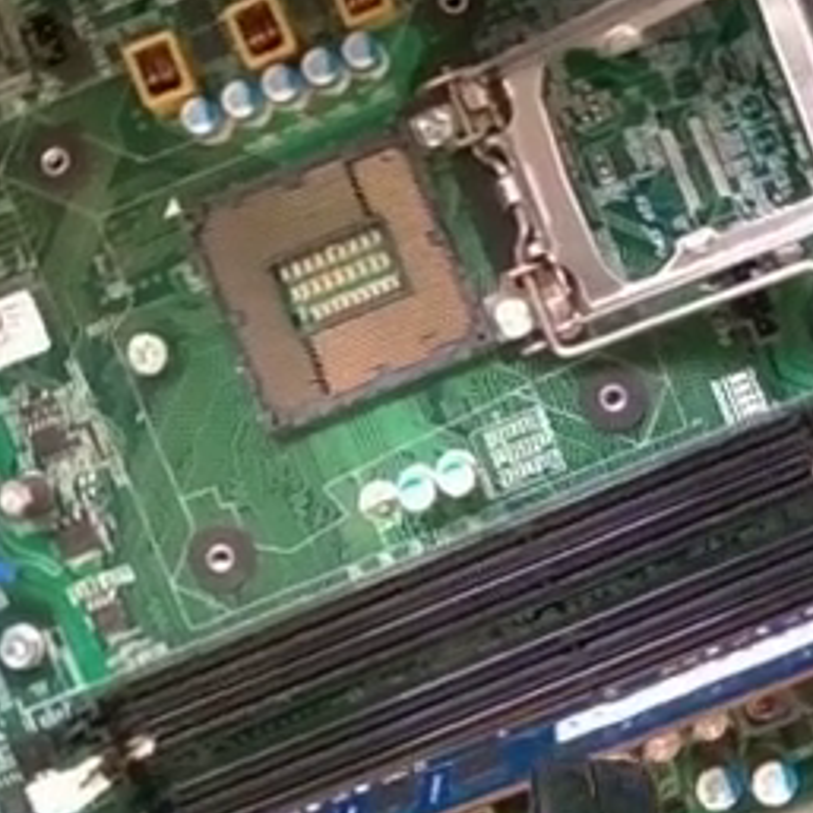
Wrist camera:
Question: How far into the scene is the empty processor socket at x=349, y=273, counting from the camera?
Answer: 0.218 m

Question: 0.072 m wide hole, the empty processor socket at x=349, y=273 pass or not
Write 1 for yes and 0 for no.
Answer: 1

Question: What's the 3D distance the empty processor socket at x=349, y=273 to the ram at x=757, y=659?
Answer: 0.094 m

